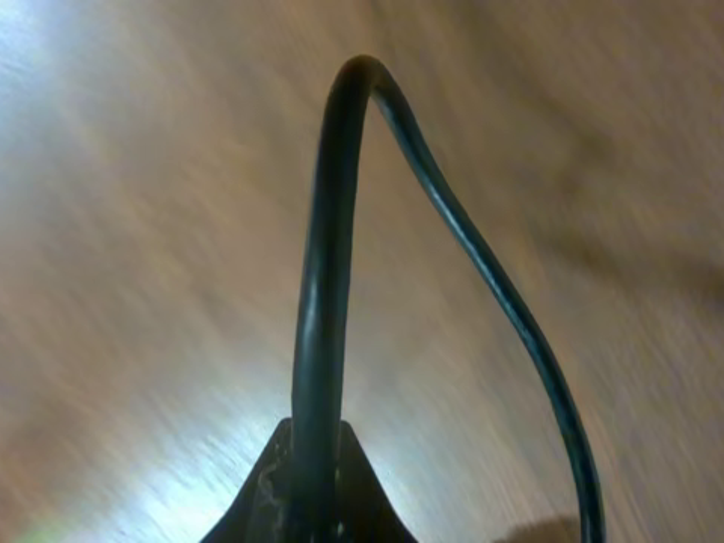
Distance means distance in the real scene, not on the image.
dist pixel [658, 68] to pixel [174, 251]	17.5cm
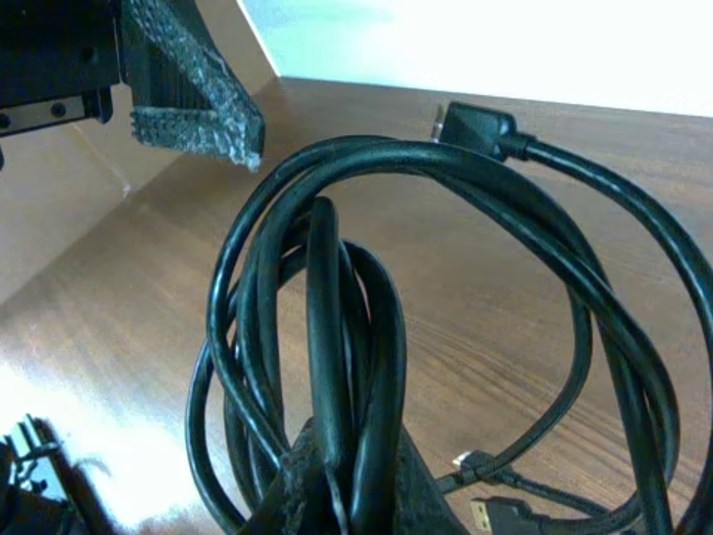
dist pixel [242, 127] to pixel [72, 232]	91.0cm
